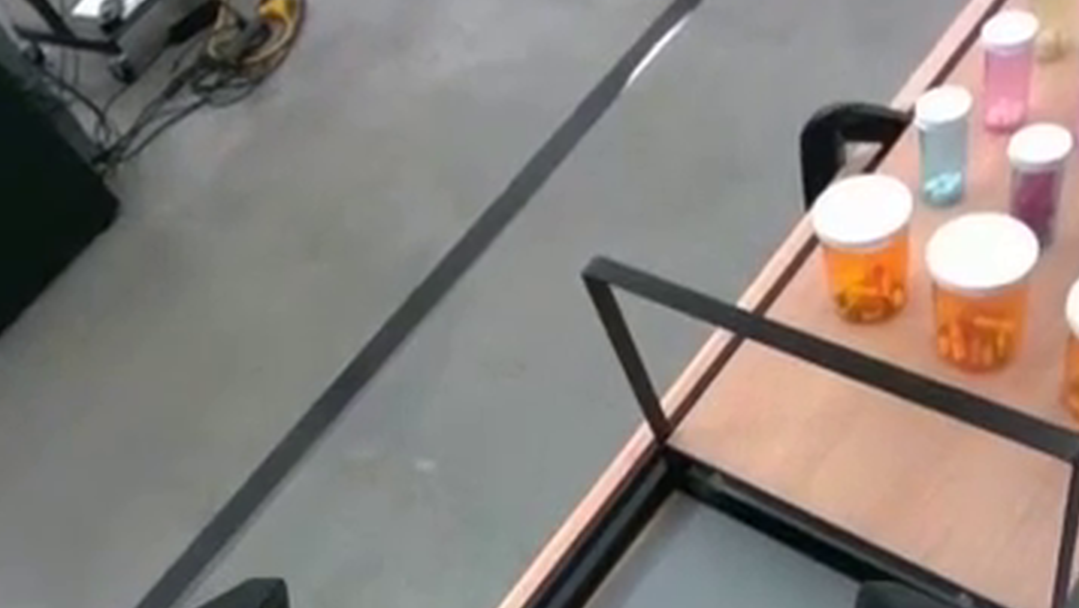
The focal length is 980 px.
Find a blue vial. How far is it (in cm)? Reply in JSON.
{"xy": [938, 131], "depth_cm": 50.0}
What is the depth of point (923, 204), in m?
0.54
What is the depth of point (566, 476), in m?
1.63
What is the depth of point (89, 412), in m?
2.18
